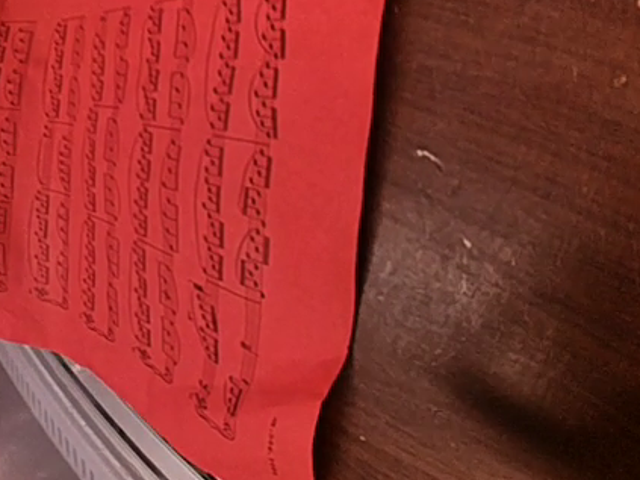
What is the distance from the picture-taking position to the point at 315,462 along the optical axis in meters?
0.157

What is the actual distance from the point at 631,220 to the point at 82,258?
21.3cm

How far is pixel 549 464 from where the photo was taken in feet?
0.355

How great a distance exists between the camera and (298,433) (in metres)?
0.156

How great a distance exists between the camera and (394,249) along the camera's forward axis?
0.423 ft

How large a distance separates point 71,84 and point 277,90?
127mm

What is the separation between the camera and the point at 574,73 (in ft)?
0.311

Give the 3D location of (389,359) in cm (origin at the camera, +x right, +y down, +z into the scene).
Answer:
(1.8, 3.2, 13.4)

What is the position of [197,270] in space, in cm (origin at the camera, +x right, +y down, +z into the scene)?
(-4.2, 1.0, 17.2)

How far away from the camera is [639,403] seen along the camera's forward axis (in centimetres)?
9.4

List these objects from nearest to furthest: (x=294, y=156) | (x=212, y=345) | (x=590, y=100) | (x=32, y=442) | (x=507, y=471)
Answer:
(x=590, y=100)
(x=507, y=471)
(x=294, y=156)
(x=212, y=345)
(x=32, y=442)

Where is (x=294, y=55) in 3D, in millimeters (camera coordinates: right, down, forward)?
(-7, -51, 137)

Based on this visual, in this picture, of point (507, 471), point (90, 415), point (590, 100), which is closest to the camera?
point (590, 100)

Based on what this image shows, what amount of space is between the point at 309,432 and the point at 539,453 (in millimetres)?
72

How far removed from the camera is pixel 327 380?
147mm

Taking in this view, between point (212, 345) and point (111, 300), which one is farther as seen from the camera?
point (111, 300)

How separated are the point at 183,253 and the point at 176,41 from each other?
75mm

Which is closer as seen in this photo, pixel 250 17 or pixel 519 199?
pixel 519 199

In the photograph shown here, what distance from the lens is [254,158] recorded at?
0.493ft

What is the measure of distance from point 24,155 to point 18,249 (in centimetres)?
5.0

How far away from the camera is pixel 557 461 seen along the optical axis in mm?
107

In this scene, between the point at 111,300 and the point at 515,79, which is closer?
the point at 515,79

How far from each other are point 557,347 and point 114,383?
0.191 metres
